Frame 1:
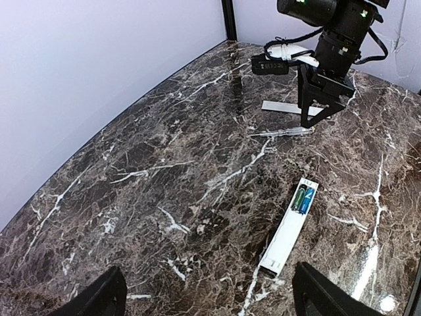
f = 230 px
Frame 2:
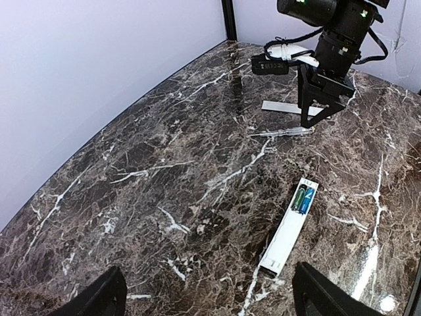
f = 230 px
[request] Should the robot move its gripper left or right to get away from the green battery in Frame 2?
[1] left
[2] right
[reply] 1
